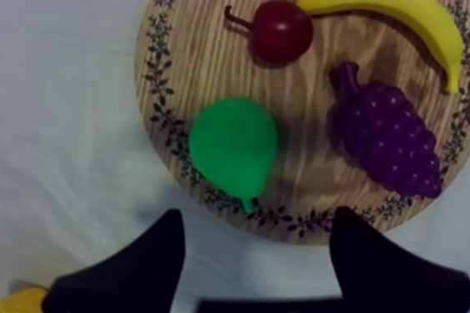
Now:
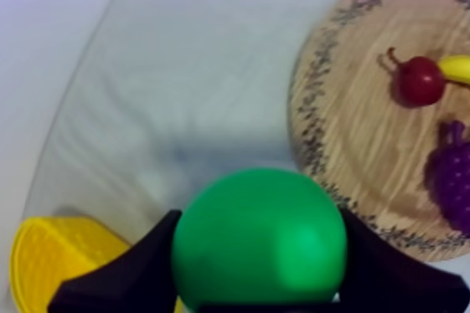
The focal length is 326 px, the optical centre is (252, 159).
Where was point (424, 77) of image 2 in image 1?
[278, 26]
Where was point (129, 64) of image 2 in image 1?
[1, 131]
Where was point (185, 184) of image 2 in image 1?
[87, 230]
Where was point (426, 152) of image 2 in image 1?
[324, 111]
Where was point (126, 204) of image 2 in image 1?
[53, 263]
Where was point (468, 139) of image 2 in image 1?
[372, 78]
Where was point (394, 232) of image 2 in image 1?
[315, 217]
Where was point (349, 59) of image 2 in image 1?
[189, 40]
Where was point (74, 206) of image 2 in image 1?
[18, 277]
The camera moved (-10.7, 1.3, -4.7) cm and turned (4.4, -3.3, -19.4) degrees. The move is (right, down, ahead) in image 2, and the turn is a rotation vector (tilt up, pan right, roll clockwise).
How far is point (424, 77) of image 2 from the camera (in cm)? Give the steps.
In image 1: (278, 26)
Lens distortion: too large to triangulate
Depth: about 27.0 cm
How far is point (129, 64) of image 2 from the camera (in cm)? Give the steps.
In image 1: (1, 131)
Lens distortion: too large to triangulate
Depth: about 37.1 cm
